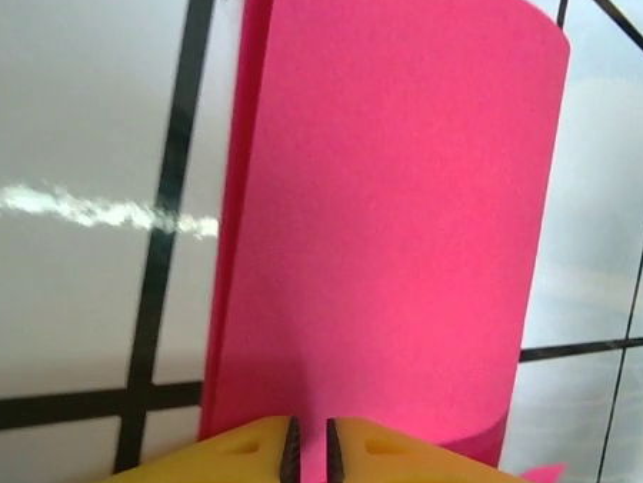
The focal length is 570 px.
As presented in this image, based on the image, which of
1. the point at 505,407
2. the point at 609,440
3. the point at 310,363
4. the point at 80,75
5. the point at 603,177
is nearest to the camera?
the point at 80,75

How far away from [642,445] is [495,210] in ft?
0.614

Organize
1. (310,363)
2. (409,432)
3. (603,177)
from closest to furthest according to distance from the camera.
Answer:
(310,363)
(409,432)
(603,177)

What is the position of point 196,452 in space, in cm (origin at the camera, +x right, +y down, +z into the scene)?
(-1.7, 2.9, 7.7)

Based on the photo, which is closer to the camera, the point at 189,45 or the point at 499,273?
the point at 189,45

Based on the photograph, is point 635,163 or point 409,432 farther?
point 635,163

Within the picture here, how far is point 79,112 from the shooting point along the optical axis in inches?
2.54

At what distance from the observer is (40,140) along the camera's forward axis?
0.062 meters

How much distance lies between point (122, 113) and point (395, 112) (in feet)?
0.169

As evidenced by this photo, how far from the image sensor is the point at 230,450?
7.9 cm

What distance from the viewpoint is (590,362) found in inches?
7.60

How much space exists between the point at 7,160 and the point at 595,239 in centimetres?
16.9

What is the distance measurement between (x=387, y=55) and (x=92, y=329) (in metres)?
0.066

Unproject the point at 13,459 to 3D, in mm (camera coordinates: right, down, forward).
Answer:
(-36, 26, 65)

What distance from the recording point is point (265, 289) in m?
0.088

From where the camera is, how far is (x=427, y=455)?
76mm

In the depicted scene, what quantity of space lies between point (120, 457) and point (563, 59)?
5.29 inches

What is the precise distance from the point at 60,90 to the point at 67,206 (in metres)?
0.013

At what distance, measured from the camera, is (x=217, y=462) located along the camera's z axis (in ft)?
0.242

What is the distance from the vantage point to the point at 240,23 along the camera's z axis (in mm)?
78

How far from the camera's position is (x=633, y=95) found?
184mm

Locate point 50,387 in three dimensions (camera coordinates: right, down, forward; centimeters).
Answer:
(-3.3, 1.8, 6.7)

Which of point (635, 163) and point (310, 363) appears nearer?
point (310, 363)
